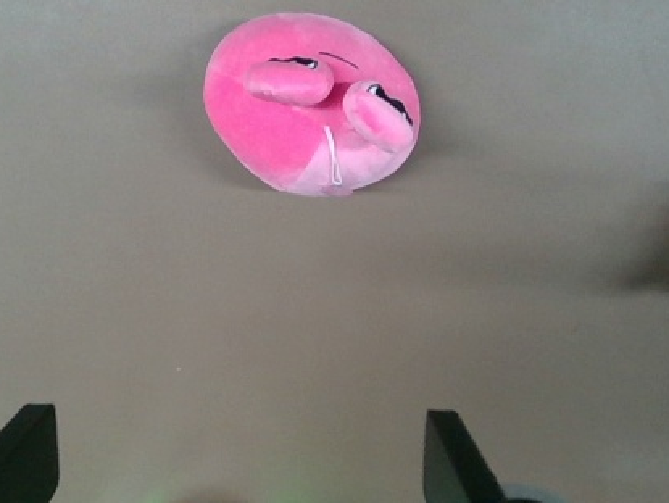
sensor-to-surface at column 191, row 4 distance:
56 cm
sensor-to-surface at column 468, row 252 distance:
65 cm
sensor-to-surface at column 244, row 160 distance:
52 cm
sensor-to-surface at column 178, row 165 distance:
60 cm
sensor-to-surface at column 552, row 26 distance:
59 cm
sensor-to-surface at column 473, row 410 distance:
70 cm
